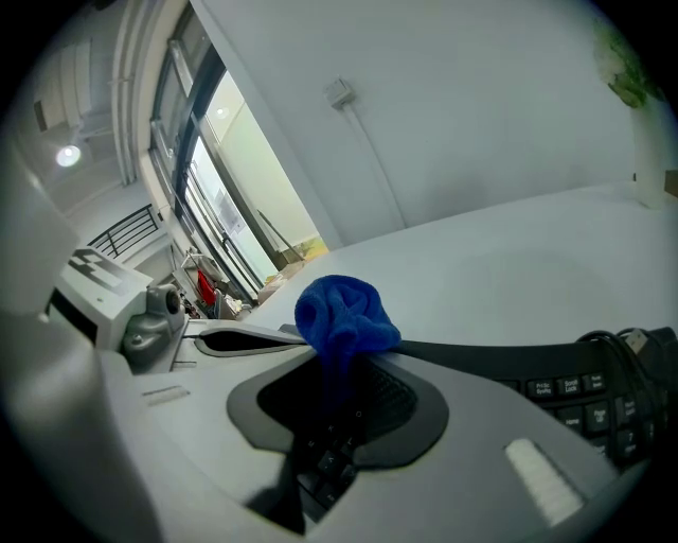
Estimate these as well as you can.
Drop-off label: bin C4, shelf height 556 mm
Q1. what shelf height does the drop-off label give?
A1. 556 mm

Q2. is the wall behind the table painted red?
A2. No, it's white

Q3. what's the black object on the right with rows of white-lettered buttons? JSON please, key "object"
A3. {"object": "keyboard"}

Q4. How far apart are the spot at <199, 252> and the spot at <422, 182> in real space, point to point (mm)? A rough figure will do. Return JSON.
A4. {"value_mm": 3662}

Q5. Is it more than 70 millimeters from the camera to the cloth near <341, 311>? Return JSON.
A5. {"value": true}

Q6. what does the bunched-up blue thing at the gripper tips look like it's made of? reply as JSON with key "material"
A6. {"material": "fabric"}

